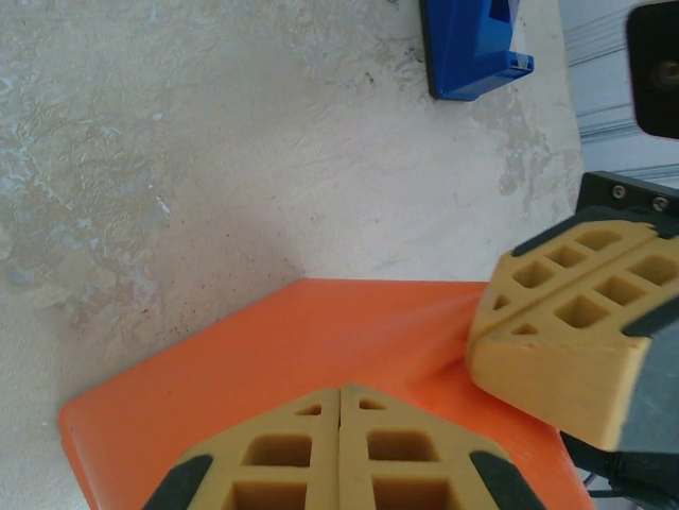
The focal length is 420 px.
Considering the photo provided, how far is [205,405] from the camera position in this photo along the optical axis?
0.494 feet

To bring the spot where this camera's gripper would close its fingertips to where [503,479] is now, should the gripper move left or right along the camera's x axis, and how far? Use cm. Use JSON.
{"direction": "right", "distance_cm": 2.2}

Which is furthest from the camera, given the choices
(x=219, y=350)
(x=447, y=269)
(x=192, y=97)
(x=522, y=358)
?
(x=447, y=269)

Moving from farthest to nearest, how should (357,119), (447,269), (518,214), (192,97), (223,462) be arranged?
(518,214), (447,269), (357,119), (192,97), (223,462)

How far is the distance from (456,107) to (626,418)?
0.329 metres

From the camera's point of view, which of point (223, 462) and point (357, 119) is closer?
point (223, 462)

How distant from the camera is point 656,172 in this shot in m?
0.584

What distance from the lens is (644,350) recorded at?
9.3cm

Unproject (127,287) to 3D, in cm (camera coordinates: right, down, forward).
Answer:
(-10.5, 1.8, 20.7)

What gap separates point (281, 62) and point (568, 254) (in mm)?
210

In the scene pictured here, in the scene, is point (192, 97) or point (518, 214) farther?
point (518, 214)

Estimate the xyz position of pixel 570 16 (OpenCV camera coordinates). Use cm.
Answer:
(33.2, -33.3, 57.8)

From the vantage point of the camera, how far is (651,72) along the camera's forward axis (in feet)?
0.397

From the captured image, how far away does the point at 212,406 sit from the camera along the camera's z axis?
0.148 m

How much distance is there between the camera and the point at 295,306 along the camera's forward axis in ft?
0.739

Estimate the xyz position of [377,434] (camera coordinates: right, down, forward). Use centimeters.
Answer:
(0.7, 3.1, 7.1)

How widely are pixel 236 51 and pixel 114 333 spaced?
17.1cm

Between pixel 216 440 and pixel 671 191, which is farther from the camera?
pixel 671 191

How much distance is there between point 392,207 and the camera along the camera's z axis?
326 millimetres

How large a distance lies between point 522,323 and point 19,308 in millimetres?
201

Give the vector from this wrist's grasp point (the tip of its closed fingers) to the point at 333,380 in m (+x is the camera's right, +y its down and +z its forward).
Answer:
(-0.001, 0.009, 0.045)

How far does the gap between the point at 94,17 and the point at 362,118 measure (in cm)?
17.4

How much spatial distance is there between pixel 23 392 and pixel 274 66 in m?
0.218

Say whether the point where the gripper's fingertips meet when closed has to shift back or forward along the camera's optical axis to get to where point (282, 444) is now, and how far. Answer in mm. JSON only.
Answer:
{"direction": "back", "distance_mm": 22}

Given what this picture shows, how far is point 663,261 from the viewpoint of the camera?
0.359 feet

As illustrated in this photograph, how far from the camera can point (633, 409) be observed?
10.1 cm

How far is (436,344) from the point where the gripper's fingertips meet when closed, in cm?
4.5
